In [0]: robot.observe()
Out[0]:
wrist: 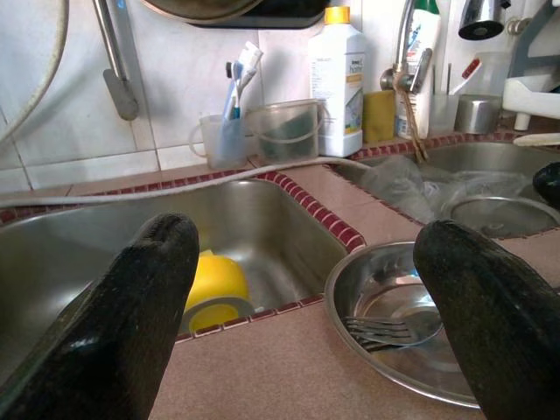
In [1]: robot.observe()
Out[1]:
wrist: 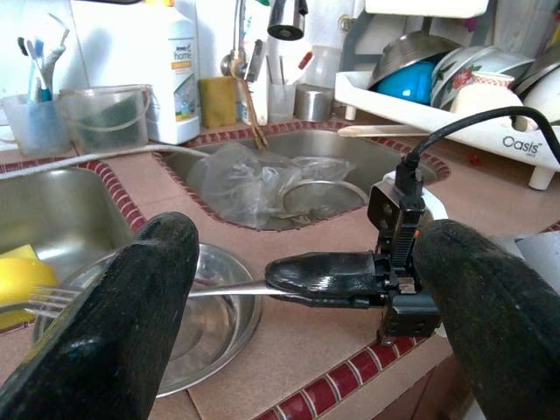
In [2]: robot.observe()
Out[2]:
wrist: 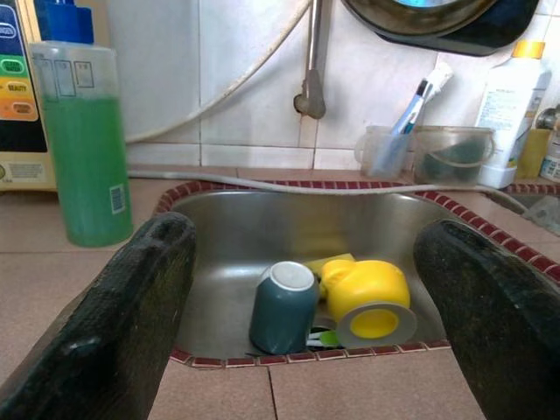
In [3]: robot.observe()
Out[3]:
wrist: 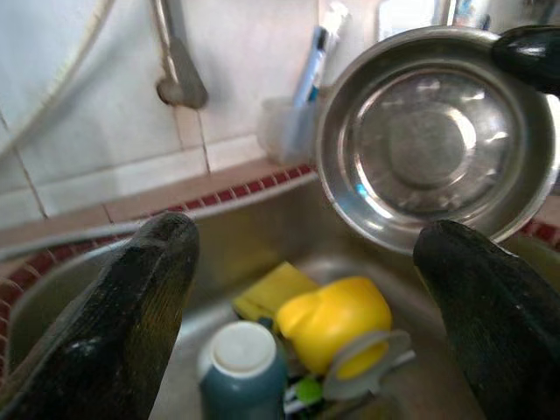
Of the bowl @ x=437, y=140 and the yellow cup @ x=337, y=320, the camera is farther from the yellow cup.
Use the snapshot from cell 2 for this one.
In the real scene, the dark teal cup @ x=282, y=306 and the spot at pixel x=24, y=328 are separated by 10 inches, point to point.
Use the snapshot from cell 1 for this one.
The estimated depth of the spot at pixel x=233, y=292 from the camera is 9 inches.
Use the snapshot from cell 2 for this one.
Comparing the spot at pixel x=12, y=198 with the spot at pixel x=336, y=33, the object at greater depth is the spot at pixel x=336, y=33.
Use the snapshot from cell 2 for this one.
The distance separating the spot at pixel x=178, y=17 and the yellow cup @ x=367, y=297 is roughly 18 inches.
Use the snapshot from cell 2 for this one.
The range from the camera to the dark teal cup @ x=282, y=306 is 16 inches.
